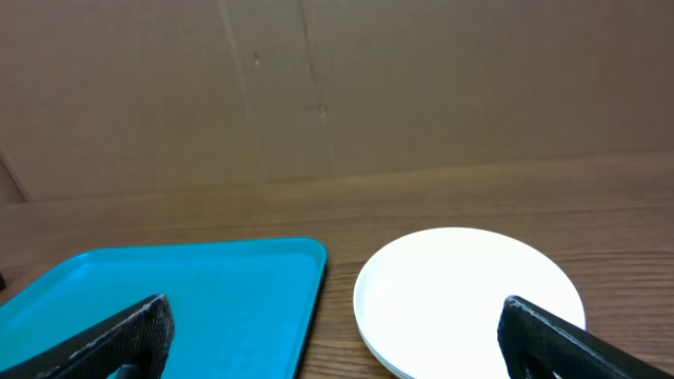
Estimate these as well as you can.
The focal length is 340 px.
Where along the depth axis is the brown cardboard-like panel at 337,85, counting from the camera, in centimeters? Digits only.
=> 58.1
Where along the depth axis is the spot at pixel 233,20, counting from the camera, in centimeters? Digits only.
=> 56.7
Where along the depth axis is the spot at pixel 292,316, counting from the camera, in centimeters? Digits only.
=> 34.8
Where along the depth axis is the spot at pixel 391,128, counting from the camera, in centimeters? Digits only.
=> 59.4
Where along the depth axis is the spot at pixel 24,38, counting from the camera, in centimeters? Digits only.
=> 66.5
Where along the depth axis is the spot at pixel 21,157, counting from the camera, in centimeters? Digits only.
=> 81.0
